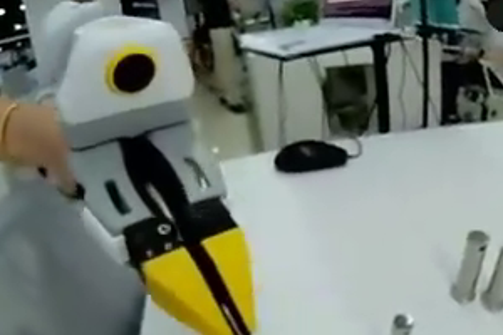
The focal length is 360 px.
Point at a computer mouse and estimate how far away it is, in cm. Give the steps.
Pixel: (304, 156)
Edges: (275, 157), (347, 157)
Size in the image = 347 - 275 = 72 px
Physical size ~ 10.8 cm
Distance = focal length * physical size / size in the image = 360 * 10.8 / 72 = 54.0 cm
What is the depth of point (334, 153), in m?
0.513
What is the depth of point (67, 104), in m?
0.155
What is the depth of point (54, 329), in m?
0.253
